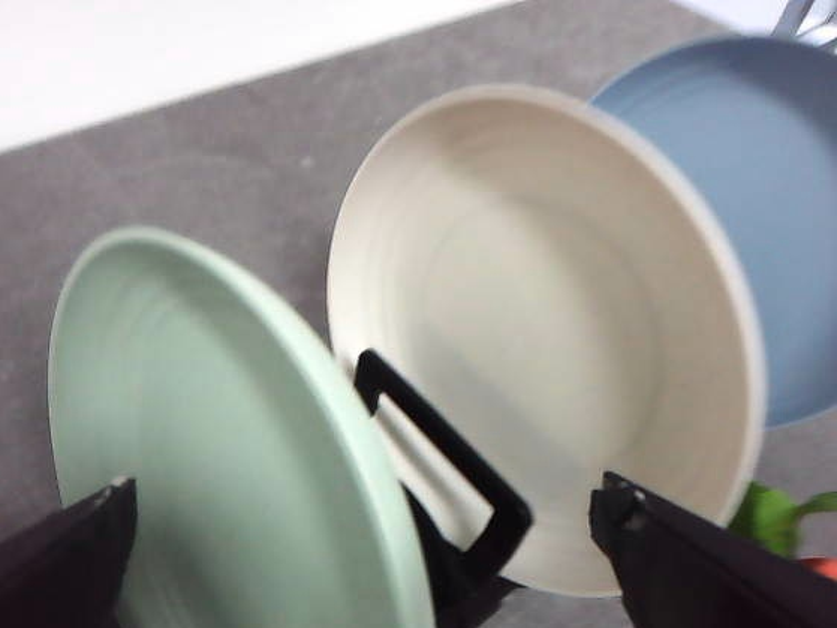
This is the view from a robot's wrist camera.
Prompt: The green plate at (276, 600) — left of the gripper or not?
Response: Yes

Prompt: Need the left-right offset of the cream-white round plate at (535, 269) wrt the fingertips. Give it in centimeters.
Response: Right 6.6 centimeters

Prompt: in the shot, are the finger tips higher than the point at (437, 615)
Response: Yes

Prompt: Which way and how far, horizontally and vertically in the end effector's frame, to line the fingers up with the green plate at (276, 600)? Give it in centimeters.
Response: Left 3.0 centimeters / down 8.0 centimeters

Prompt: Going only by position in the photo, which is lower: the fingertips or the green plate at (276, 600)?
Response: The green plate at (276, 600)

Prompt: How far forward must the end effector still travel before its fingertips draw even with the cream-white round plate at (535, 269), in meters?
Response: 0.151 meters

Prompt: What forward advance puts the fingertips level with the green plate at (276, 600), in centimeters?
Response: 6.6 centimeters

